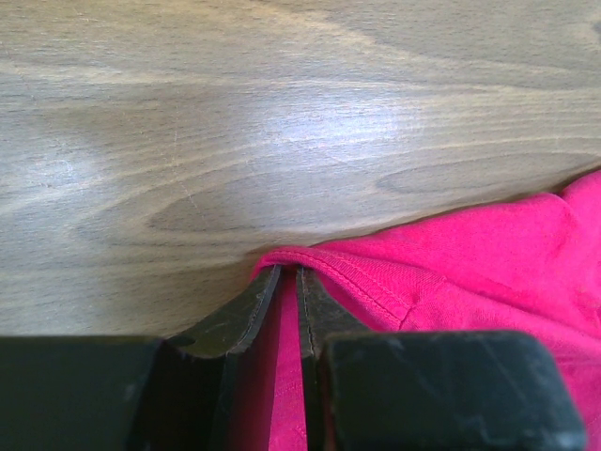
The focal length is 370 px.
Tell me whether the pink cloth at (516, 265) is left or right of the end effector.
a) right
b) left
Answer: a
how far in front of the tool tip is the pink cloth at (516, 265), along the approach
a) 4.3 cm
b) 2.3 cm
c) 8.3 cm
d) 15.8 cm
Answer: b
